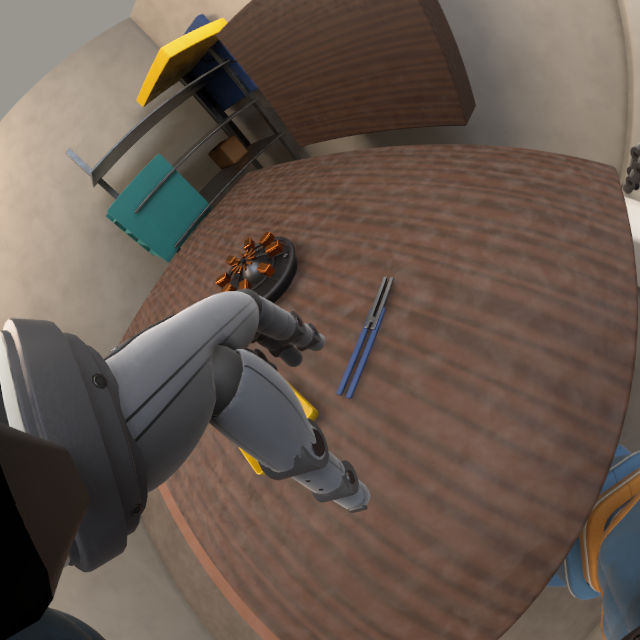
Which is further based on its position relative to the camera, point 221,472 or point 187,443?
point 221,472

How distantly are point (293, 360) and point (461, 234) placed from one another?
0.537 m

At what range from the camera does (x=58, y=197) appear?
1.266m

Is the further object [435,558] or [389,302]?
[389,302]

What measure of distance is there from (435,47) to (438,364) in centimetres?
100.7

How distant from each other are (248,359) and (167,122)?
268.2 centimetres

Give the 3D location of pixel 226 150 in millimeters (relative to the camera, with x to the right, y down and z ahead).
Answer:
(-704, -1276, 1706)

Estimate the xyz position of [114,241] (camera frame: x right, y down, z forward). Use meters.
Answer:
(-1.691, -0.646, 1.747)

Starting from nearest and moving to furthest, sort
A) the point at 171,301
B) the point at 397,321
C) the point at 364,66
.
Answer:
the point at 397,321 → the point at 364,66 → the point at 171,301

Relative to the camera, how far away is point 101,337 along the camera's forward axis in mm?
1860

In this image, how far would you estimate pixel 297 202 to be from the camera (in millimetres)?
1002

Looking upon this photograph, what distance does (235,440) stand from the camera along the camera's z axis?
0.086 metres

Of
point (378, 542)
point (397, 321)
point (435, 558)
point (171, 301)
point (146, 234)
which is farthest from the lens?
point (146, 234)

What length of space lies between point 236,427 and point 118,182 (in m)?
2.495

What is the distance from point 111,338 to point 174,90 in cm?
229.6

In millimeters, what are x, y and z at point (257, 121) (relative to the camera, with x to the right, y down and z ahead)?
(-538, -1708, 1885)

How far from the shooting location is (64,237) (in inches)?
55.59

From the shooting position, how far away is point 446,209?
0.611m

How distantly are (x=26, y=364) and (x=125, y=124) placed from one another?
2.638 m

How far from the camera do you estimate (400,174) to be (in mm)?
780

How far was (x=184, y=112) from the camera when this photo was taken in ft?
5.703

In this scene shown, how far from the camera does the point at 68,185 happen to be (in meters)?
1.295

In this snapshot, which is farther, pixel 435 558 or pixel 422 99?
pixel 422 99
